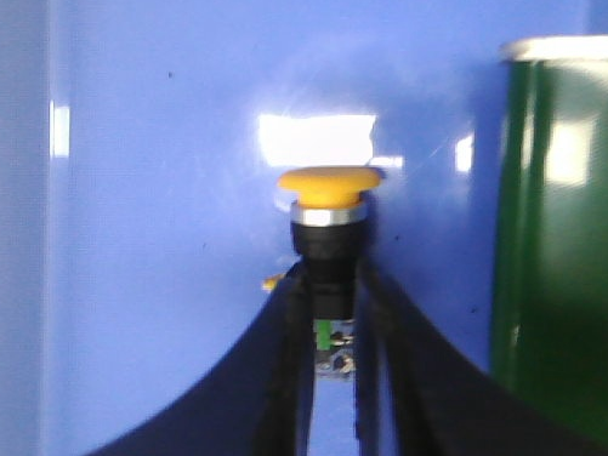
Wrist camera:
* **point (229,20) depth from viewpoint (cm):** 24.1
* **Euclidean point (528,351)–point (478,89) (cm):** 9.9
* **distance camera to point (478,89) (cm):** 22.1
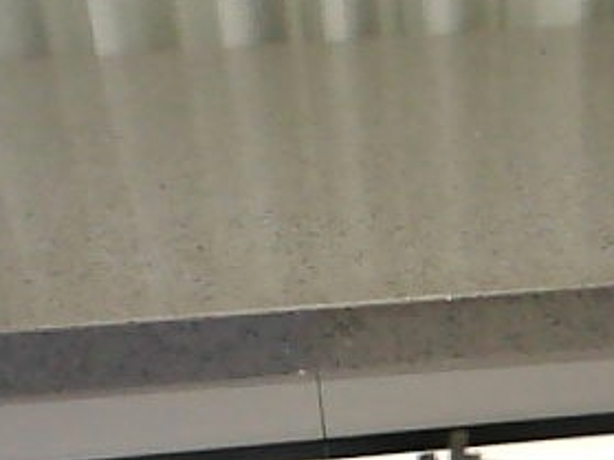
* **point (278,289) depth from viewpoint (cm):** 58.4
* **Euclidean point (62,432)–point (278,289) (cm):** 14.2
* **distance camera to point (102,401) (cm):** 59.5
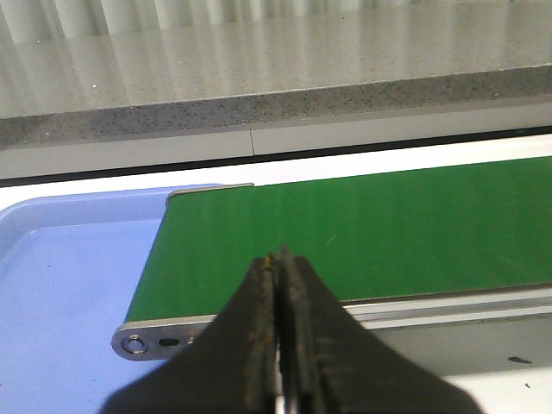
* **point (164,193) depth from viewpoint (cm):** 46.1
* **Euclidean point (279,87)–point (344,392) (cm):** 50.3
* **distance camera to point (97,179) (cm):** 57.4
